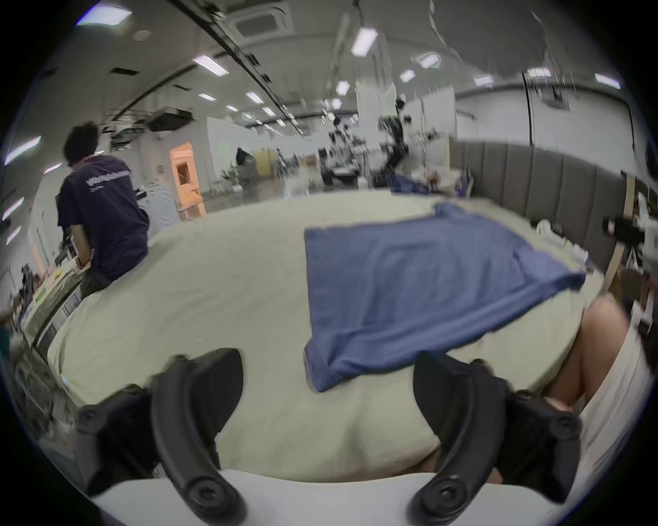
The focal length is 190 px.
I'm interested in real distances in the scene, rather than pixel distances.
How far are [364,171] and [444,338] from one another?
4.721 meters

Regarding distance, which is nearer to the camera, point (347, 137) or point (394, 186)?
point (394, 186)

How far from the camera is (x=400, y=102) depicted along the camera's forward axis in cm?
196.9

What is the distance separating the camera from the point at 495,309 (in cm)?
21.2

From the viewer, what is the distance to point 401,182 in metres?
1.019

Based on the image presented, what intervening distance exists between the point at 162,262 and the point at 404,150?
2.915 meters

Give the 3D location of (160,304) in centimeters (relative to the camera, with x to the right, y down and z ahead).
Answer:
(-33.2, 8.1, 28.5)

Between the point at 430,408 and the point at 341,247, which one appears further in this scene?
the point at 341,247

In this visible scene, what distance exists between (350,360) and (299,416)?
0.244ft

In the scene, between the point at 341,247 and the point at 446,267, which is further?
the point at 341,247

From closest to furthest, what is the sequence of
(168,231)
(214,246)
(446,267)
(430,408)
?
(430,408), (446,267), (214,246), (168,231)

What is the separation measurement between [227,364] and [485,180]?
1234mm

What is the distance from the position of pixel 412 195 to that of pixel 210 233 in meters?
0.871

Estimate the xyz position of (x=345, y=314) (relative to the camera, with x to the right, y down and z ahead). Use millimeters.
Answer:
(22, 67, 252)

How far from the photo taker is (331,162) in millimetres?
3920

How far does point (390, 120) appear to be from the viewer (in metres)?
2.165

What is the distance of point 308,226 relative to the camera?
0.544 m

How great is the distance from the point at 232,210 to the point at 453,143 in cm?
137.9

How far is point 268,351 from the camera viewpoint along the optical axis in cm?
20.7

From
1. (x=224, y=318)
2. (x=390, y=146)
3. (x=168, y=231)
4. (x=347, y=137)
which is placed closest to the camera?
(x=224, y=318)

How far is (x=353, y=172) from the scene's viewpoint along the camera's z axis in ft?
12.754

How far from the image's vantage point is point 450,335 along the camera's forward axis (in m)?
0.192

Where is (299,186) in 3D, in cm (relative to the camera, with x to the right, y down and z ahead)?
(-67.4, -174.6, 410.6)
